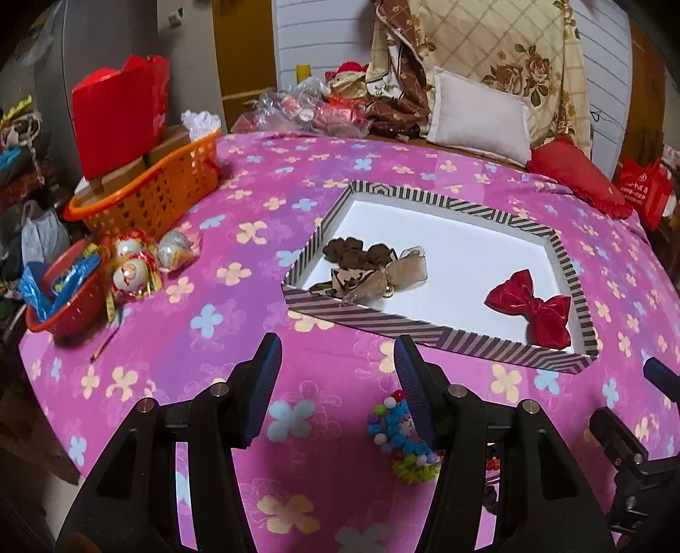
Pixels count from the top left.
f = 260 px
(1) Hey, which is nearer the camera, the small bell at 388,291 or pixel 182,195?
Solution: The small bell at 388,291.
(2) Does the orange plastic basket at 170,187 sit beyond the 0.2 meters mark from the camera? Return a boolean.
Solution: True
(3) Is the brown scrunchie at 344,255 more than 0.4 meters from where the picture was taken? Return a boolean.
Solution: False
